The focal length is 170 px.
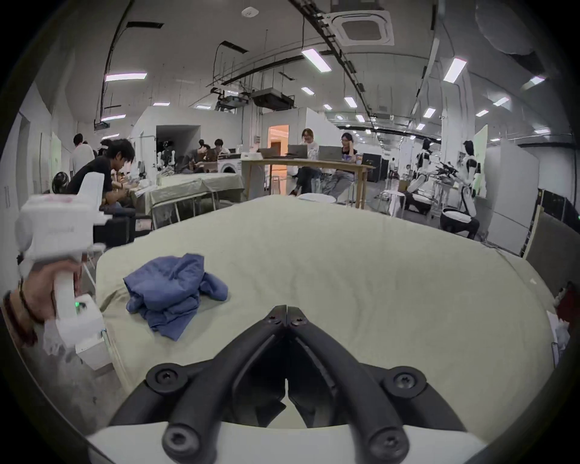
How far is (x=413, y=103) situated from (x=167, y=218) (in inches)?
369.18

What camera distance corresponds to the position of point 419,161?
2.59 metres

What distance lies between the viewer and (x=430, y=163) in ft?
7.86

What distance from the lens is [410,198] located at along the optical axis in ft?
9.17

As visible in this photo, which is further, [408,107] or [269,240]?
[408,107]

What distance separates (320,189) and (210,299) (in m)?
2.53

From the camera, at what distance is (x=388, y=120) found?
6137mm

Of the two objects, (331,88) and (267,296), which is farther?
(331,88)

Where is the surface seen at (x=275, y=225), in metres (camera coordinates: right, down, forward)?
(-0.062, -0.029, 0.704)

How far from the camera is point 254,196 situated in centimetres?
275.2

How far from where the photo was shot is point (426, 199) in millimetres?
2672

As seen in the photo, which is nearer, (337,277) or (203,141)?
(337,277)

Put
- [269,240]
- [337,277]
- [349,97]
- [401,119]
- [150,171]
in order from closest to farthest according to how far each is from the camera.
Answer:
[337,277] < [269,240] < [150,171] < [349,97] < [401,119]

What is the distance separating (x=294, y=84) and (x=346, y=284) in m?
9.58

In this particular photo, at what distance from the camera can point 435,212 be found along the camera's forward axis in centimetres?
264.4

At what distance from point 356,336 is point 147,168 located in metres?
6.57

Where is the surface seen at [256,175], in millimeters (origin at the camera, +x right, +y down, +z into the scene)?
(-529, -895, 2593)

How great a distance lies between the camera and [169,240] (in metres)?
0.54

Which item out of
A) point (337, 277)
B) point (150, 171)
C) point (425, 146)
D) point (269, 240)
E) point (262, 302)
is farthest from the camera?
point (150, 171)

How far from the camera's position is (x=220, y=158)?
2.50 meters

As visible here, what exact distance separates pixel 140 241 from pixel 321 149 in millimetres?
2144

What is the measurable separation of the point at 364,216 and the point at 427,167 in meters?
3.00

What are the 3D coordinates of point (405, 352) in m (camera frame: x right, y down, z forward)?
(0.193, 0.201, 0.197)
